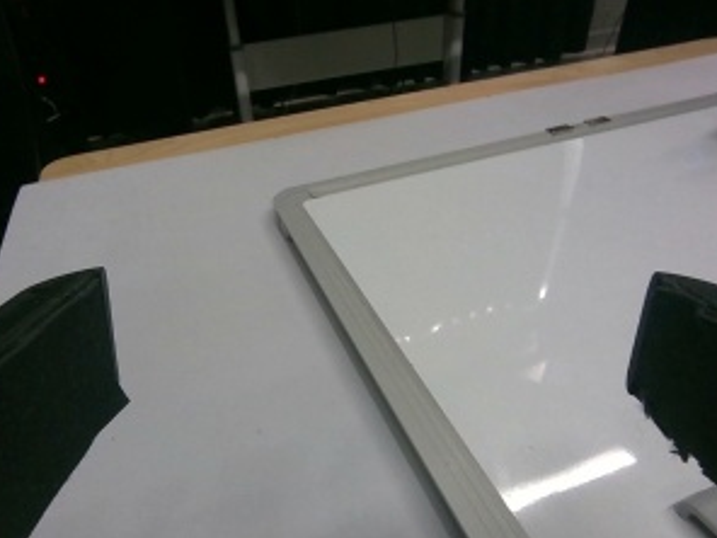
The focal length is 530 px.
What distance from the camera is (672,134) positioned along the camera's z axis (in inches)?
14.93

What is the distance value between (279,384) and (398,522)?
7.5 centimetres

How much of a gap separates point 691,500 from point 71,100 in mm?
2070

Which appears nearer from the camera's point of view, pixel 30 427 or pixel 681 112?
pixel 30 427

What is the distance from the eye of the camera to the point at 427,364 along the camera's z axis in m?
0.218

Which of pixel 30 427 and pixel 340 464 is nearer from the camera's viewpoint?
pixel 30 427

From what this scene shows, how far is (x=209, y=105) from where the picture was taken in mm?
1837

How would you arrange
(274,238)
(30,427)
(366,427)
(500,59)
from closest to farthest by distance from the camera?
(30,427) → (366,427) → (274,238) → (500,59)

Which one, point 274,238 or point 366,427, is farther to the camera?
point 274,238

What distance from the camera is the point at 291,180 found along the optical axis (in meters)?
0.369

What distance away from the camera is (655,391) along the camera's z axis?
0.087m

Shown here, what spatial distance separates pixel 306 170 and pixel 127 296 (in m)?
0.161

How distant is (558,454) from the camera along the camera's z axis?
0.606ft

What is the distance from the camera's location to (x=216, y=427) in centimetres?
20.3

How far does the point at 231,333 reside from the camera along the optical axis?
24.6 cm

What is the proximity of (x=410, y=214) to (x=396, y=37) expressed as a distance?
1.673 m

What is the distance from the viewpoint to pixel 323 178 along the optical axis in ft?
1.206

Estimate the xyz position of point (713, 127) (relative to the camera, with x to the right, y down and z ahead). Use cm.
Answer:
(25.0, -10.0, 38.7)

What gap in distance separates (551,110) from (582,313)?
10.35 inches

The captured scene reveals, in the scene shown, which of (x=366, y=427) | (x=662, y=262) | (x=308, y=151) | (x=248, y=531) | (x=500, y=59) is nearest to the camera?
(x=248, y=531)

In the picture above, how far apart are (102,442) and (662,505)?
19.7 centimetres

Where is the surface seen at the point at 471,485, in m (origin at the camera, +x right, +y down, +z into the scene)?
(0.036, 0.070, 0.172)

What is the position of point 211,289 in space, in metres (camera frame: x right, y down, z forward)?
(-0.078, 0.011, 0.274)
